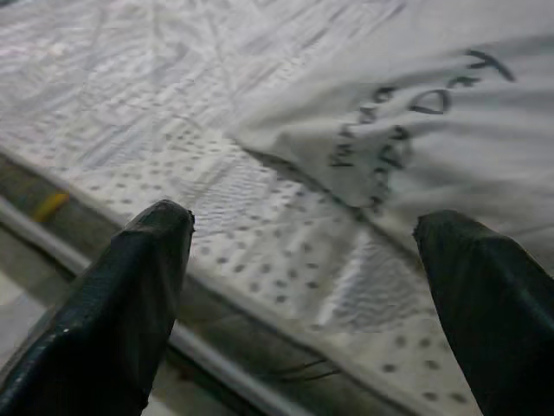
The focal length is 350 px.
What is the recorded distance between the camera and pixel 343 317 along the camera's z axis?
0.846 feet

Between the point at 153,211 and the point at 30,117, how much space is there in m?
0.465

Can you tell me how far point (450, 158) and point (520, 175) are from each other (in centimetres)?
3.7

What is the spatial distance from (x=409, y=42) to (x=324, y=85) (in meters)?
0.072

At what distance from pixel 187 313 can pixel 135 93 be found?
318 millimetres

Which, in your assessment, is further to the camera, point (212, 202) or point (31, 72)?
point (31, 72)

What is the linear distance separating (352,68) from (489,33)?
0.095 m

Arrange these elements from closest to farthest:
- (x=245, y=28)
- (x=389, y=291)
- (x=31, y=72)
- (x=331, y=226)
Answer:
1. (x=389, y=291)
2. (x=331, y=226)
3. (x=31, y=72)
4. (x=245, y=28)

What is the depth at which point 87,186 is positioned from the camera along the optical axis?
1.163 feet

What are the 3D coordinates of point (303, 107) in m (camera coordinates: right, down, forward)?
(0.023, -0.085, 0.309)

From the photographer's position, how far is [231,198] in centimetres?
33.4

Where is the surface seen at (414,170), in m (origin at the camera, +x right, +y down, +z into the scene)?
(0.089, -0.023, 0.229)

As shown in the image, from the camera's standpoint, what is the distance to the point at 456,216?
94 mm

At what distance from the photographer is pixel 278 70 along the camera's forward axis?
0.500 meters

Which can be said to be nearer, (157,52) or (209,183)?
(209,183)

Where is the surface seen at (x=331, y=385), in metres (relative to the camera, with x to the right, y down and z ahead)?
(0.037, 0.122, 0.240)

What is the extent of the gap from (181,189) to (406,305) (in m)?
0.225

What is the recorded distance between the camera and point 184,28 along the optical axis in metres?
0.616

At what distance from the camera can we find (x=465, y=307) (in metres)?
0.079

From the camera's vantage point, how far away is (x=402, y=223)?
0.846 feet

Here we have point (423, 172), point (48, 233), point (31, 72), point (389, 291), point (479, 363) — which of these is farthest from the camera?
point (31, 72)

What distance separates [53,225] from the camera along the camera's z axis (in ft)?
1.236

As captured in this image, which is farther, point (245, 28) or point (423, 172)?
point (245, 28)
